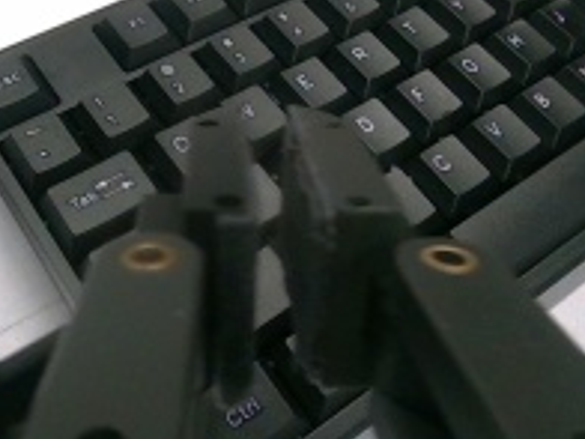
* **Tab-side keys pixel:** (99, 192)
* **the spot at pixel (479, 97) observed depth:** 6.9 inches
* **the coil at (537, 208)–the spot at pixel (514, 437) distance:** not visible
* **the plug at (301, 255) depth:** no plug visible
